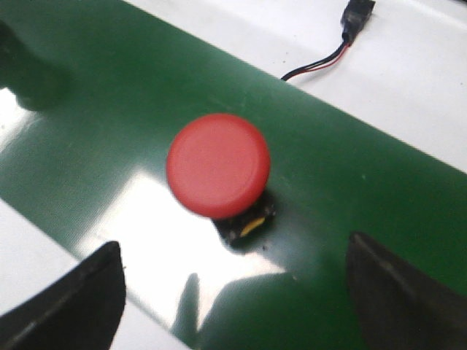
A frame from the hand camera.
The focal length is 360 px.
- Keeping the camera still, which direction would the connector have to move to be centred left-to-right in the image? Answer left or right.
- left
- which way does the red button need to move to get to the connector? left or right?
- right
- Along the camera's depth axis, is the connector closer or farther than the red button?
- farther
